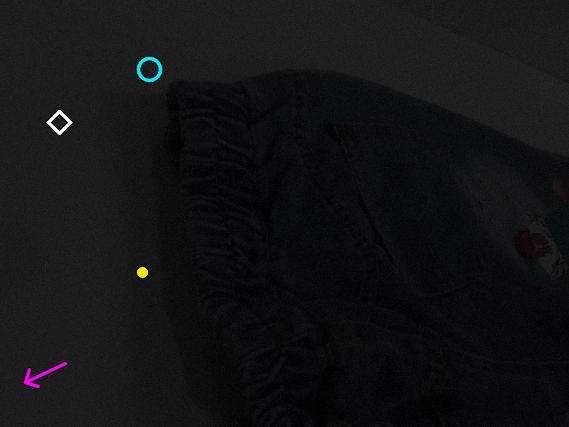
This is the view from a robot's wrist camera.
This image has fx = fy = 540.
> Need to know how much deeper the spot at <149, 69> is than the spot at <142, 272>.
Estimated 5.3cm.
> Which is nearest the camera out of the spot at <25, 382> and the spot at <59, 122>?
Looks like the spot at <25, 382>.
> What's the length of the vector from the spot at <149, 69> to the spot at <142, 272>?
Best guess: 11.2cm.
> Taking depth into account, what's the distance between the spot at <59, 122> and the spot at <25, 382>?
Roughly 10.8cm in a straight line.
